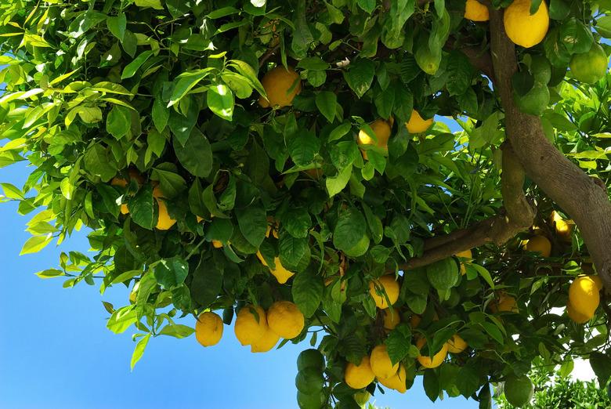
Before I do anything, I need to know how wide the green leaf at (206, 283) is.
=> around 5 cm
What gripper opening do I need for the thick brown branch at (489, 226)?
=> around 5 cm
will need to grip the ripe lemon at (280, 87), how wide is it
=> around 6 cm
Camera distance of the green leaf at (206, 283)?
=> around 195 cm
What depth would a depth sensor at the camera report for the ripe lemon at (280, 87)?
=> around 186 cm
